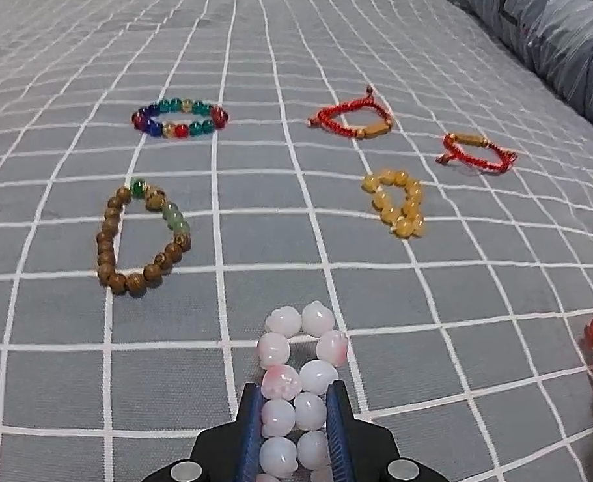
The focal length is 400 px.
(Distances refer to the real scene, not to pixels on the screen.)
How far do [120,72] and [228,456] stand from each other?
377 mm

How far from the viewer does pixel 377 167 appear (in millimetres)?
265

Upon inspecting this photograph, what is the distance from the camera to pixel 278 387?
119 mm

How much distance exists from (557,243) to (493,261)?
8.1 centimetres

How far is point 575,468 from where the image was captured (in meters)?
0.131

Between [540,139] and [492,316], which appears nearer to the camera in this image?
[492,316]

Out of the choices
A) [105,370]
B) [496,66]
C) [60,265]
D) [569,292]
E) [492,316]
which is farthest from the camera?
[496,66]

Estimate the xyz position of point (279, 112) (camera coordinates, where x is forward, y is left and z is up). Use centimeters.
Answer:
(30.5, 1.3, 10.2)

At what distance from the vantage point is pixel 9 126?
0.252m

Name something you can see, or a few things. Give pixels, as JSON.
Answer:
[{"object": "wooden bracelet", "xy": [142, 238]}, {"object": "pink-white bracelet", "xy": [299, 434]}, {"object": "multicolour bracelet", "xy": [179, 118]}, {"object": "yellow bracelet", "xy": [396, 203]}]

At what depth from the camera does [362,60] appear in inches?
18.55

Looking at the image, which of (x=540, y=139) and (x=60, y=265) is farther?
(x=540, y=139)

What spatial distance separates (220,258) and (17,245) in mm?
109

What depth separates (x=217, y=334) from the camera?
15.7 cm

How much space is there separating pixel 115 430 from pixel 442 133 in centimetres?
33.0

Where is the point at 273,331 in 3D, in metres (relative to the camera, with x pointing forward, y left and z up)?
(0.135, 0.008, -0.031)

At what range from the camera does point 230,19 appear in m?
0.529

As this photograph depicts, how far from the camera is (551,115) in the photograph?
1.653 feet
